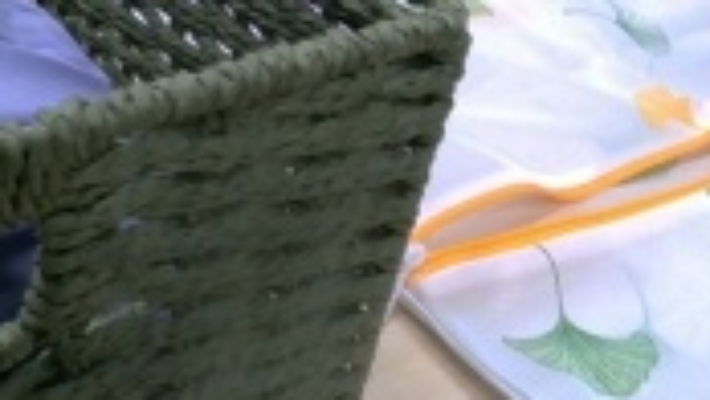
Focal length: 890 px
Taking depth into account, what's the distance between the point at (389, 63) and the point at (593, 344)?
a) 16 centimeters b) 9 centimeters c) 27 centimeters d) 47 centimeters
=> a
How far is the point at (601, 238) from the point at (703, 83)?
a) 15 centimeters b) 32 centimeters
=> a
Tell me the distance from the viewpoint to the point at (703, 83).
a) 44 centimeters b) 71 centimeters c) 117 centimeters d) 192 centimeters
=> a
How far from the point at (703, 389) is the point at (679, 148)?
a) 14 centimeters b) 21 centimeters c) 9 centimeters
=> a
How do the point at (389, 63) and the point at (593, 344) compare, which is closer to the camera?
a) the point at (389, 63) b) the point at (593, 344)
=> a
